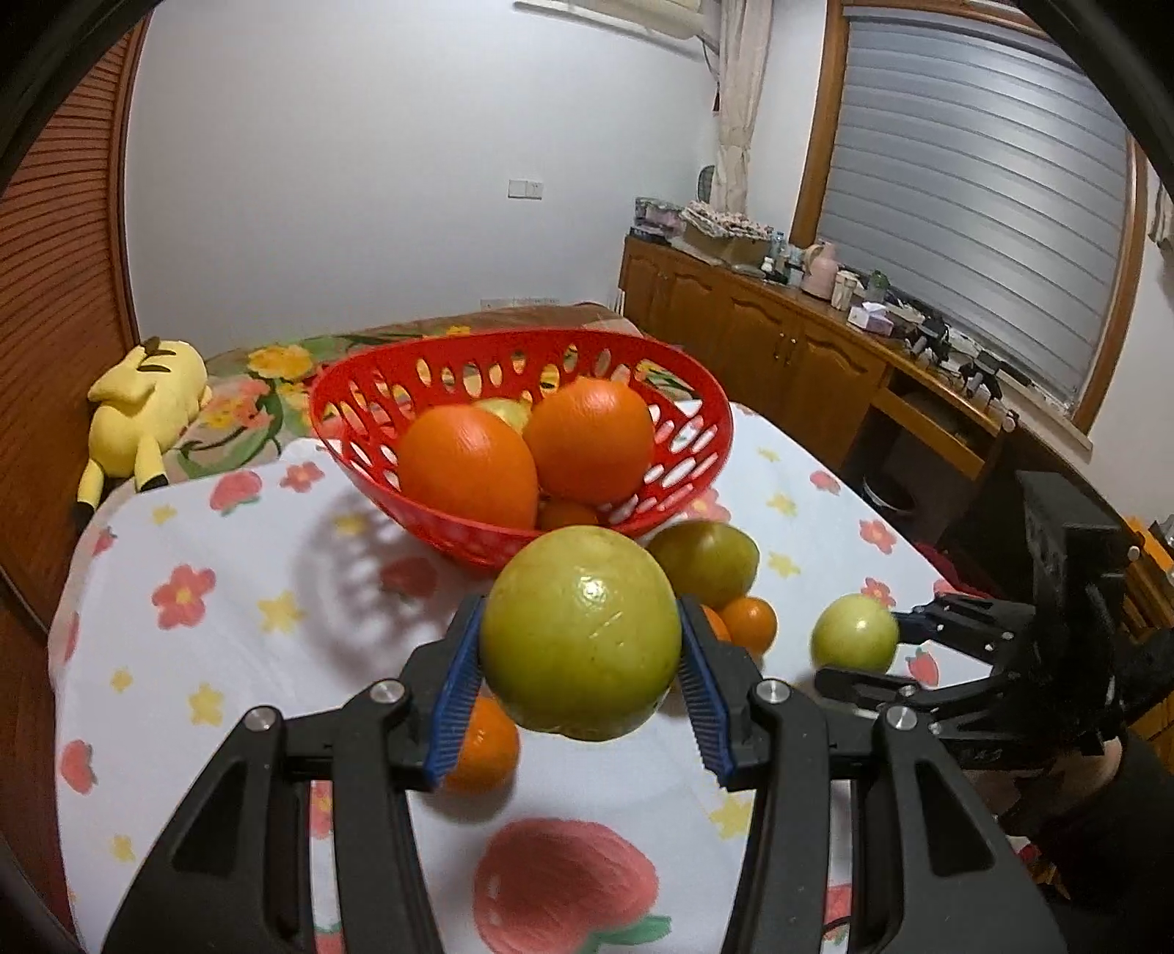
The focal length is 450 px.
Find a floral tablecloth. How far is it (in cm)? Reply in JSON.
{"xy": [221, 661], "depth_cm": 17.2}
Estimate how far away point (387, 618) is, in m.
0.224
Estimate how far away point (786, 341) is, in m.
1.438
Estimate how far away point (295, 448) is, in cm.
58.4
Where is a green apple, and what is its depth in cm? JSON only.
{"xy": [580, 635], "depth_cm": 8.8}
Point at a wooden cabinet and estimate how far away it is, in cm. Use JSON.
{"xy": [771, 331], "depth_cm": 148.4}
